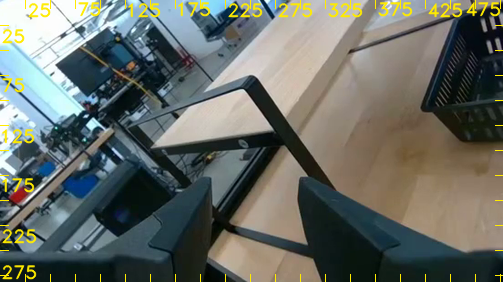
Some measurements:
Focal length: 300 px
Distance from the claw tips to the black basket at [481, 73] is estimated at 13.2 inches.
